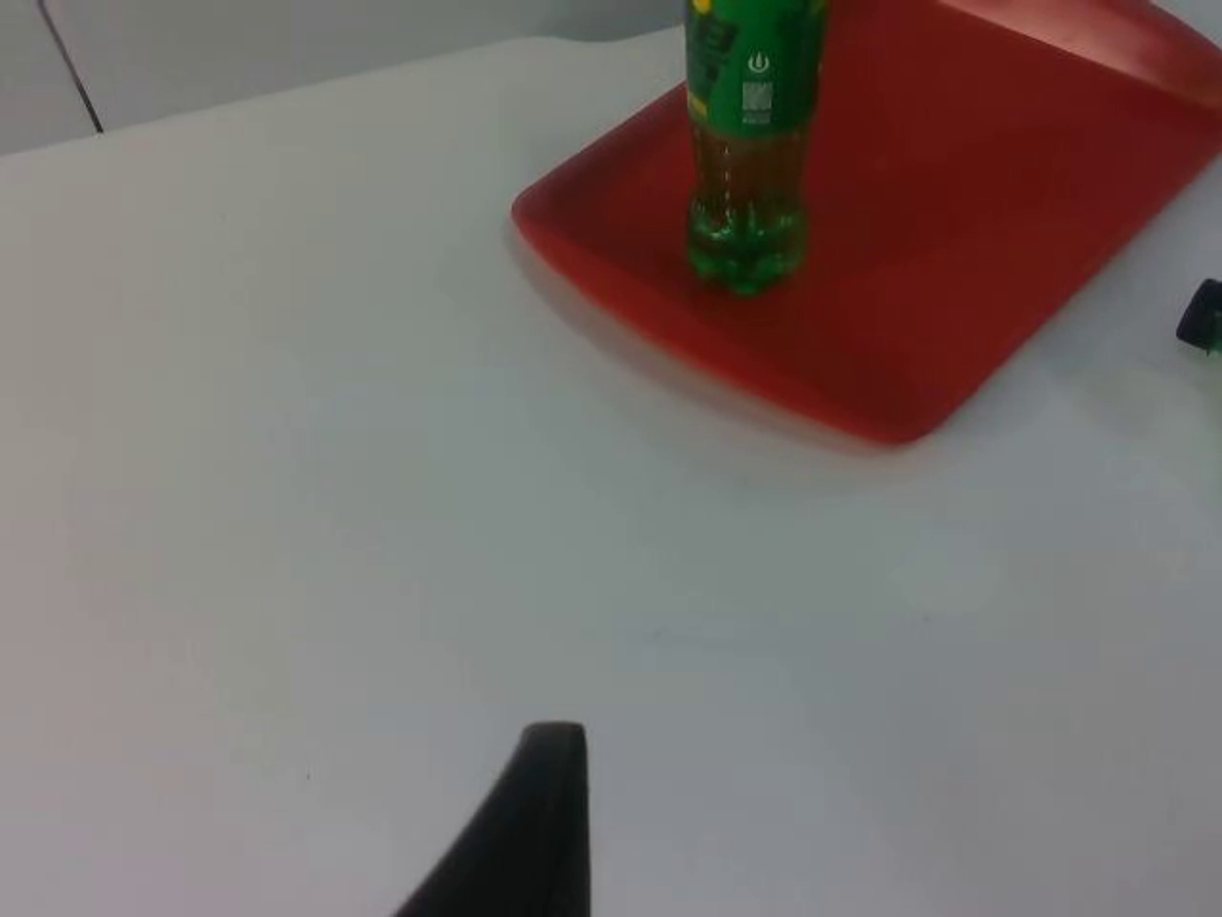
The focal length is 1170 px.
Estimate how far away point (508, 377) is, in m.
0.556
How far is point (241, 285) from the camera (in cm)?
60.7
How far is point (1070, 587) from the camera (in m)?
0.465
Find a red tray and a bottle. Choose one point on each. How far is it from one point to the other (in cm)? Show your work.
Red tray: at (999, 144), depth ≈ 64.4 cm
Bottle: at (753, 48), depth ≈ 46.7 cm
Offset in the image plane ≈ 15.5 cm
Depth offset = 64.4 − 46.7 = 17.7 cm
Total distance = √(offset in the image plane² + depth offset²) = √(15.5² + 17.7²) = 23.5 cm
